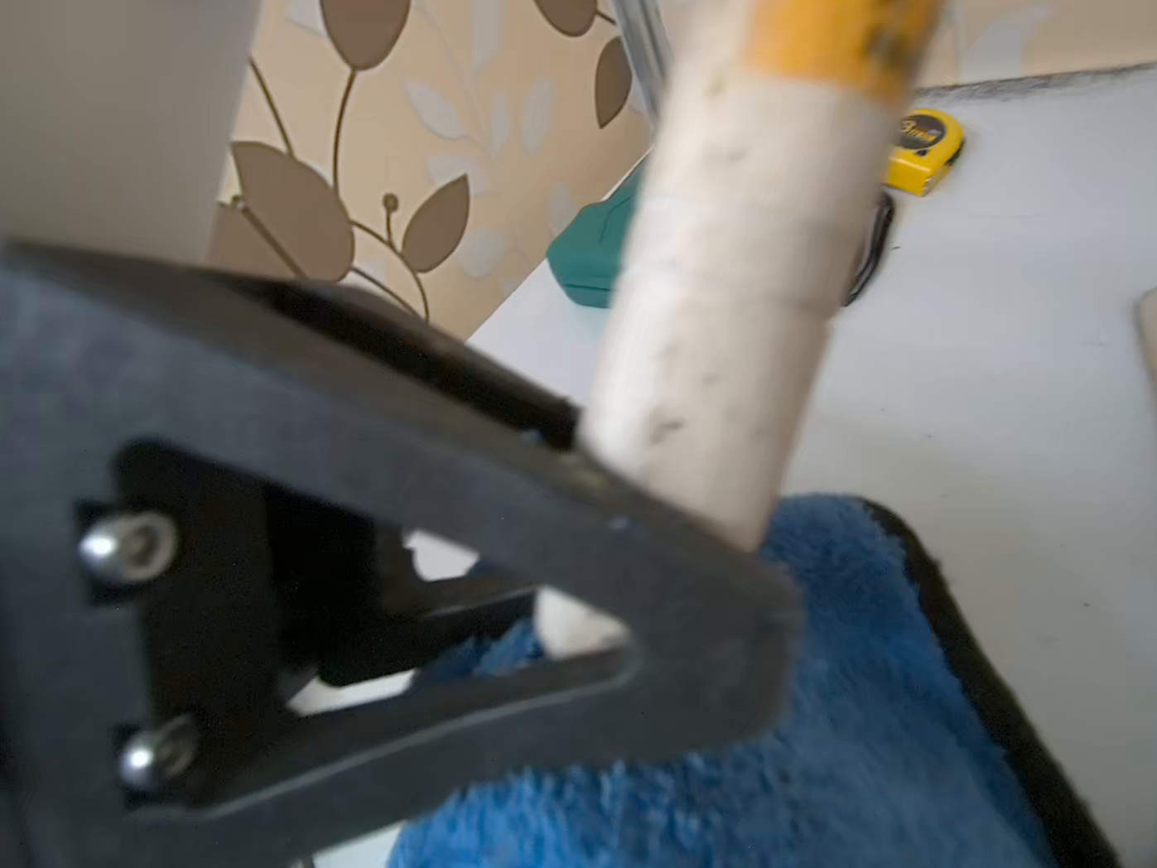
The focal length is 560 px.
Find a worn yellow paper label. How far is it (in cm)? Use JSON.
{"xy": [850, 43], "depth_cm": 4.7}
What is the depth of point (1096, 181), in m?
0.329
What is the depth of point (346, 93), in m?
0.527
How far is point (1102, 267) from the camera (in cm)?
29.7
